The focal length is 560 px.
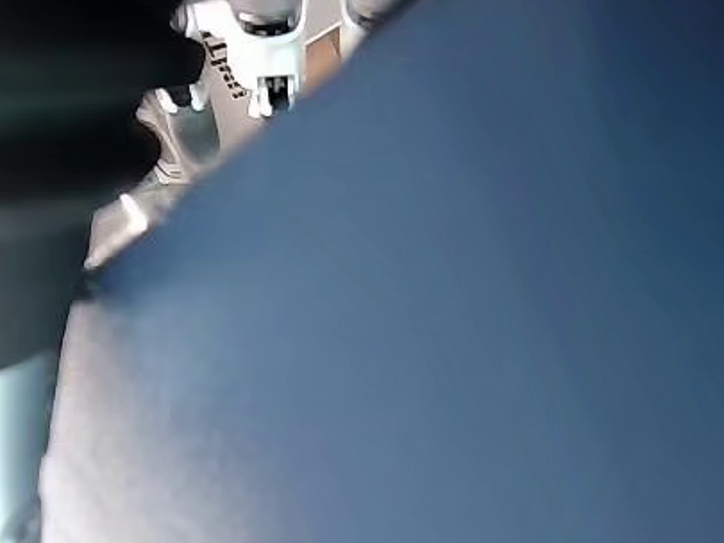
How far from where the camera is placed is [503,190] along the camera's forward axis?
0.271 feet

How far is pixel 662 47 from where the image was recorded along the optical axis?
73mm

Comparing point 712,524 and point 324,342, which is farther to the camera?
point 324,342

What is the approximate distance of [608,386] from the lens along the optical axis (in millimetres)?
81

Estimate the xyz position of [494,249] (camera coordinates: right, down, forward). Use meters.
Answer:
(0.018, -0.003, 0.084)

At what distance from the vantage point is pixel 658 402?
78 mm

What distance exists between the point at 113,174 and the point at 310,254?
3.5 centimetres

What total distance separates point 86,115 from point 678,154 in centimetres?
7.9

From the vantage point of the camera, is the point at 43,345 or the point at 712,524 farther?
the point at 43,345

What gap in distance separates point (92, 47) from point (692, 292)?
85mm

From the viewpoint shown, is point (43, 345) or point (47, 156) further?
point (43, 345)

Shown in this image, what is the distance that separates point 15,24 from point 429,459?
0.09m

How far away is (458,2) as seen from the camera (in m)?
0.08

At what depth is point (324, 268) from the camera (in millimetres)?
96

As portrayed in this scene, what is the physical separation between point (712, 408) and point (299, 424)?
6.1 centimetres

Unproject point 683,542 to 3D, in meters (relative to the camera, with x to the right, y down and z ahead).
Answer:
(0.041, 0.035, 0.079)

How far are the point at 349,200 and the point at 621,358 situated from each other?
0.04 meters

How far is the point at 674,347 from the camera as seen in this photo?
76 millimetres

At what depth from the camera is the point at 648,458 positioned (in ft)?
0.26

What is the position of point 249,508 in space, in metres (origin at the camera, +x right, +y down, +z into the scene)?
(-0.023, 0.050, 0.114)

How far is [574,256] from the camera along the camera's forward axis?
0.08m
